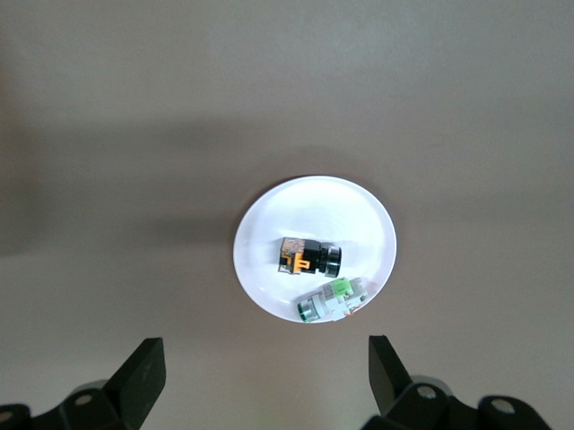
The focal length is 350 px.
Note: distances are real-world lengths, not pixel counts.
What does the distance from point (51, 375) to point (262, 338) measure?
283mm

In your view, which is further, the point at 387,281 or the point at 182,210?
the point at 387,281

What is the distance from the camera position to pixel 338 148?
37.0 cm

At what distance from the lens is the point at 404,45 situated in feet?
1.11

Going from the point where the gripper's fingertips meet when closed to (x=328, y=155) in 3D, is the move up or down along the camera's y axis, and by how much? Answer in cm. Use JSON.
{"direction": "up", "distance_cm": 12.5}

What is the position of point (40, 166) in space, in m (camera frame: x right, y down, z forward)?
(-0.259, -0.053, 0.359)

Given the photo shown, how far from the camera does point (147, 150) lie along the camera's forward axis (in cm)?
35.9

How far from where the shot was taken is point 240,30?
326 millimetres

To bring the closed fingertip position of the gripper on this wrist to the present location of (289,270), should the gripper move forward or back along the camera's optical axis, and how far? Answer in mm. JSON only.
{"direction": "forward", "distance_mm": 213}

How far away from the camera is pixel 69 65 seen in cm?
32.8

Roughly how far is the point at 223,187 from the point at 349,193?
0.450ft

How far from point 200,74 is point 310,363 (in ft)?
1.25

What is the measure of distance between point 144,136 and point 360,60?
230mm

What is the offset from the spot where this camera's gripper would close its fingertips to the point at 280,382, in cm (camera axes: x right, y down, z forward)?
(-0.1, 17.1, 31.3)

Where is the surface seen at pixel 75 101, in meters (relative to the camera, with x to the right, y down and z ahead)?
(-0.210, -0.114, 0.340)

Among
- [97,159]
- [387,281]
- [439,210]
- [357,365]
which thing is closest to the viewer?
[97,159]

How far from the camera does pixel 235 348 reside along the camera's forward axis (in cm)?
45.3

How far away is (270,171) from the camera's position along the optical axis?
1.229 feet

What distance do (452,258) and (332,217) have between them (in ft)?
0.53

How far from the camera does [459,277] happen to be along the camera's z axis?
433mm

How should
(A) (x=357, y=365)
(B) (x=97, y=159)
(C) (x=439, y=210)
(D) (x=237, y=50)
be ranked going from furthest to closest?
(A) (x=357, y=365) → (C) (x=439, y=210) → (B) (x=97, y=159) → (D) (x=237, y=50)

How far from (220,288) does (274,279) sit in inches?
2.67

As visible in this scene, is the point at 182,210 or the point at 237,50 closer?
the point at 237,50

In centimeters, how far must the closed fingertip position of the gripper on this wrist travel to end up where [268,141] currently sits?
24.3

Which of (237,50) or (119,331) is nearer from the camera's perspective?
(237,50)

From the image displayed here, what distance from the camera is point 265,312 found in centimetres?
43.6

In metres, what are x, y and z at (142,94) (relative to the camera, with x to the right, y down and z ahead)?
(-0.145, -0.121, 0.341)
